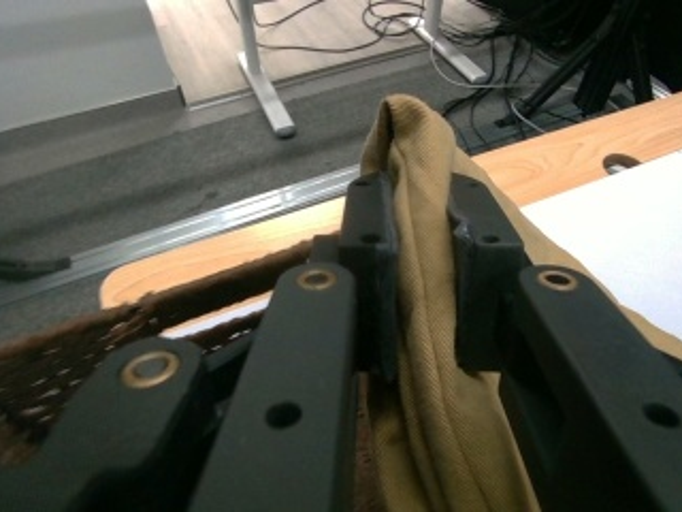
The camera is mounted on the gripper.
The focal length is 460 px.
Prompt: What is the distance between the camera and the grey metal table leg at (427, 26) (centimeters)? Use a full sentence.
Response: Relative to the camera, the grey metal table leg at (427, 26) sits at a depth of 188.3 centimetres.

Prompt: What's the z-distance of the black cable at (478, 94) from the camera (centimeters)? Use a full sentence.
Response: The camera is separated from the black cable at (478, 94) by 168.7 centimetres.

